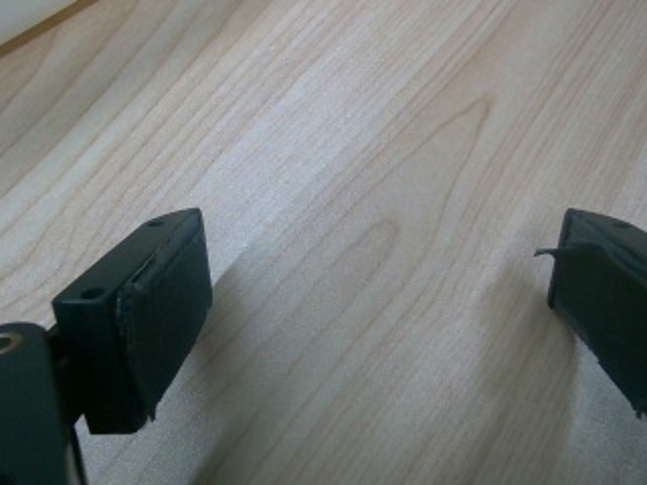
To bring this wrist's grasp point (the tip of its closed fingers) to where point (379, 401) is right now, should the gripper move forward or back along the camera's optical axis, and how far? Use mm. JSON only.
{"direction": "back", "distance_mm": 19}

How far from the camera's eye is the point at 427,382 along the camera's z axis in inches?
3.66

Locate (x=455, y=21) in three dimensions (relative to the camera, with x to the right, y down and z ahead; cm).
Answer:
(4.2, -7.1, 13.8)

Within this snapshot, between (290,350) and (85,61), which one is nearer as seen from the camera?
(290,350)

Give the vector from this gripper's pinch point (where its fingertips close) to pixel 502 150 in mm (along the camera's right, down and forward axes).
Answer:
(32, -27, 6)

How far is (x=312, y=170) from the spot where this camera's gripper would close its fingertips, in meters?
0.029

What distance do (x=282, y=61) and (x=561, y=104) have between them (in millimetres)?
83

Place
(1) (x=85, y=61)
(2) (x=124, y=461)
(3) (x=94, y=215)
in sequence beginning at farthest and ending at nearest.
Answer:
(1) (x=85, y=61) → (3) (x=94, y=215) → (2) (x=124, y=461)

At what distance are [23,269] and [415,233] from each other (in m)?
0.095

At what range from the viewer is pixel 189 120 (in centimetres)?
12.5

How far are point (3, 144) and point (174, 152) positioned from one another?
48 mm

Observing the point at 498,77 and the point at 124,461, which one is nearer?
the point at 124,461

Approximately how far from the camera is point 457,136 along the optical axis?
0.391ft

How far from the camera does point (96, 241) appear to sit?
0.111m

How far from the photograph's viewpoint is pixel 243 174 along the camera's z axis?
117 mm

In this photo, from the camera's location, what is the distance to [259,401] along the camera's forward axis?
0.307 feet

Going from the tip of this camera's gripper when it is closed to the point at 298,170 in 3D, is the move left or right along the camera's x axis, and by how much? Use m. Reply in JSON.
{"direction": "left", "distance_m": 0.023}

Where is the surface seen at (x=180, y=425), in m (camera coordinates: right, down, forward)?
(-0.029, 0.038, 0.093)

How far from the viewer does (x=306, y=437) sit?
90 mm

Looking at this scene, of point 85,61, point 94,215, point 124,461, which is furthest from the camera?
point 85,61

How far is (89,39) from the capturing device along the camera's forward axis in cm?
14.0

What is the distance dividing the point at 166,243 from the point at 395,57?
0.092 meters

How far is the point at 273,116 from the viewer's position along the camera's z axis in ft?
0.409

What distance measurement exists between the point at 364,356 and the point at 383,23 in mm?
105

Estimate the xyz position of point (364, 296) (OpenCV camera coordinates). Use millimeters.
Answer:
(10, 12, 102)

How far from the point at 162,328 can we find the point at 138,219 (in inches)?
1.91

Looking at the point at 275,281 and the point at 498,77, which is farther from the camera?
the point at 498,77
